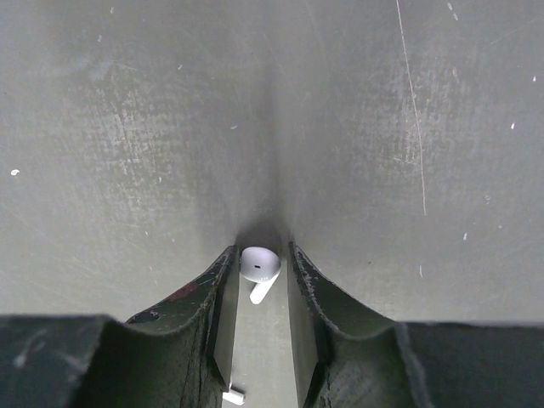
- Depth reading at the spot at column 426, row 308?
1) 36.8 cm 2) 55.8 cm 3) 24.3 cm 4) 16.1 cm
- 4)
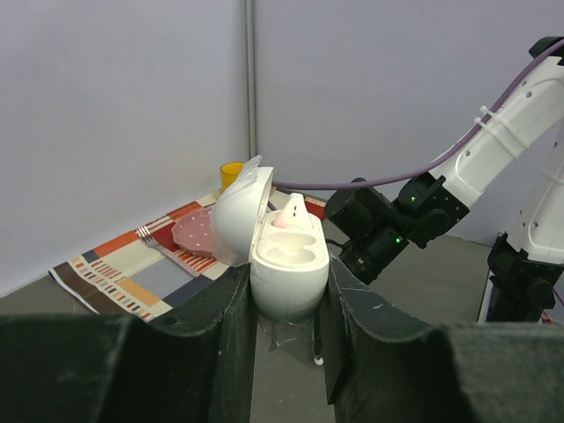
- Depth reading at the spot at column 387, row 122?
1) 10.8 cm 2) 84.5 cm 3) 21.4 cm 4) 42.5 cm
- 2)
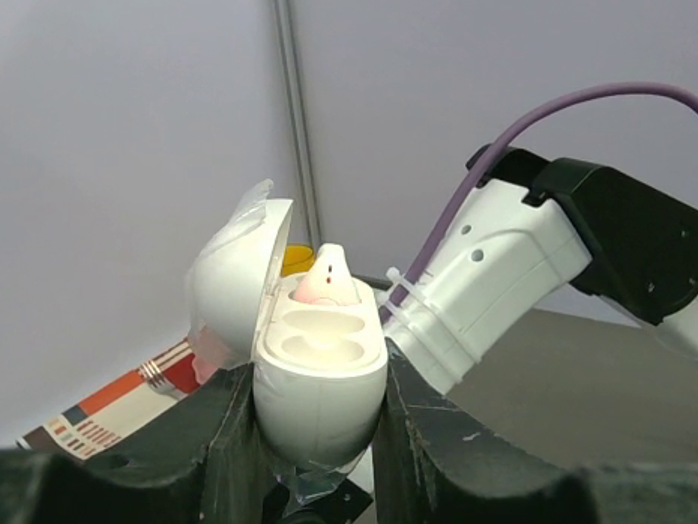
- Depth reading at the spot at column 68, row 422?
1) 40.7 cm 2) 73.8 cm
- 2)
